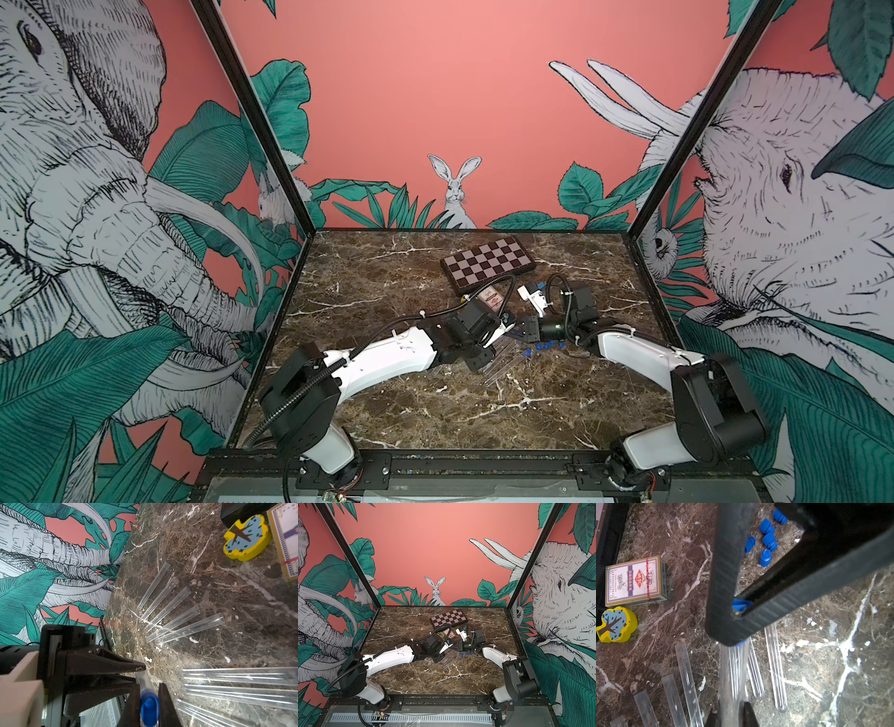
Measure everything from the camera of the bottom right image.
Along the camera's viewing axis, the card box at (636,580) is 21.1 centimetres out.
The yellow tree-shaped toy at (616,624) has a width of 5.1 centimetres.
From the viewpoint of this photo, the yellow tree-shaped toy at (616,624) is 20.9 centimetres away.
